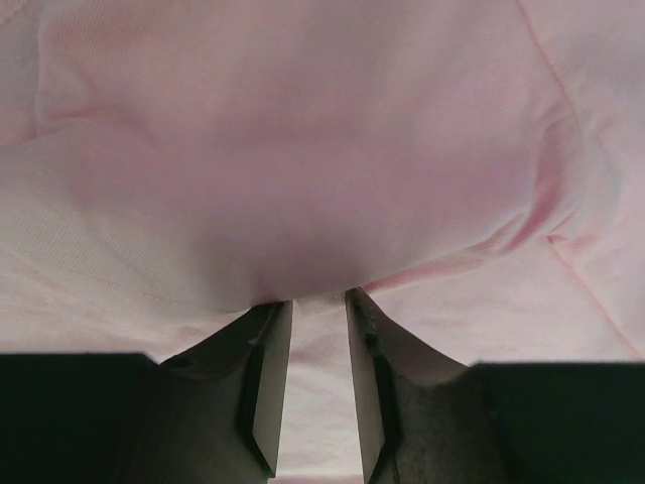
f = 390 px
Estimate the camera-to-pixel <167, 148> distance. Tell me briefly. About 0.114 m from the camera.
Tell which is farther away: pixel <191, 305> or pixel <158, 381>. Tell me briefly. I'd go with pixel <191, 305>.
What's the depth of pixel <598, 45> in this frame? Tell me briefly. Close to 0.131 m.
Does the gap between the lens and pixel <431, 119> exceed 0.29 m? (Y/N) N
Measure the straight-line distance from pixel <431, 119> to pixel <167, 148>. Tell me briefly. Roughly 0.084 m.
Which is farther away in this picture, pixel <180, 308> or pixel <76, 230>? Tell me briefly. Pixel <180, 308> is deeper.
